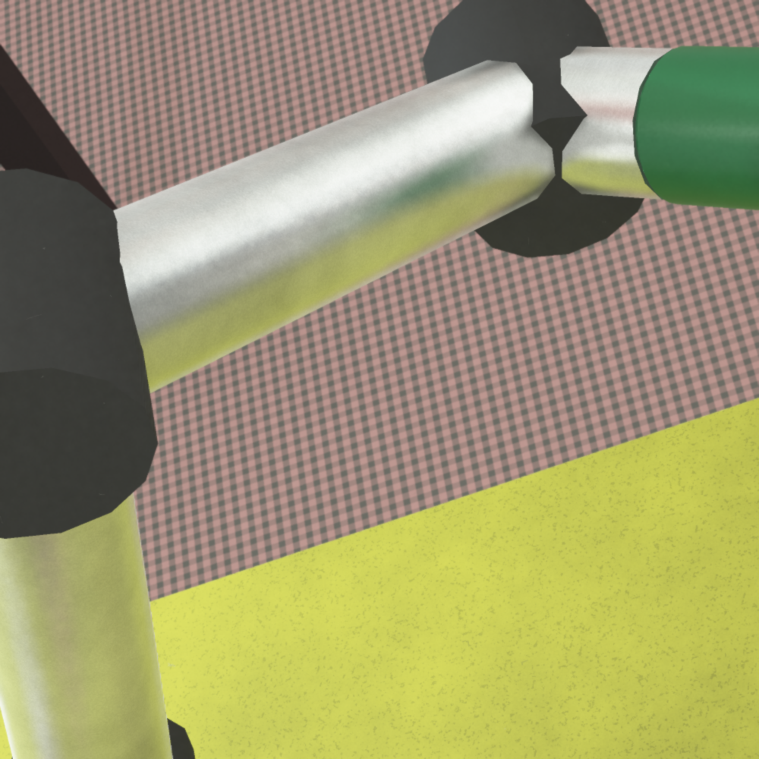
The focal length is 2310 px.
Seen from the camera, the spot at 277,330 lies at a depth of 229.2 cm.
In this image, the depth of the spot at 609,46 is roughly 95.4 cm.
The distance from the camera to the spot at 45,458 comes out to 68.8 cm.
